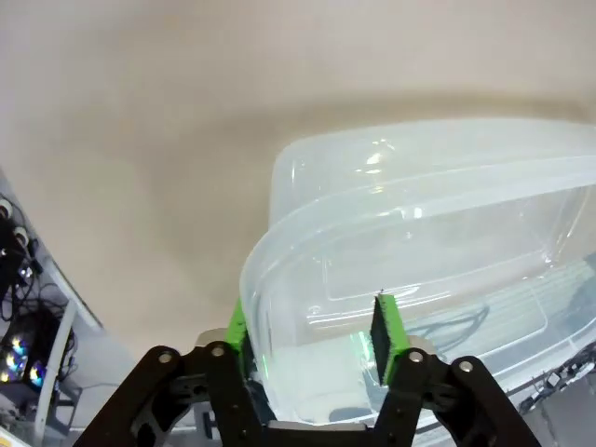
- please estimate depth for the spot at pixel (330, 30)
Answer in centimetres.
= 14.5
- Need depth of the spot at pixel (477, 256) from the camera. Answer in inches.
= 10.1
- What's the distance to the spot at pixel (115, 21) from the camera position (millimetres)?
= 123
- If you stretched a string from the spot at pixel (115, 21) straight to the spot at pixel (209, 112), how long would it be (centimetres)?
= 6.9
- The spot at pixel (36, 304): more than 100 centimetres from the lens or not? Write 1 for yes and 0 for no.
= 1
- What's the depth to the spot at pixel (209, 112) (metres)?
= 0.162
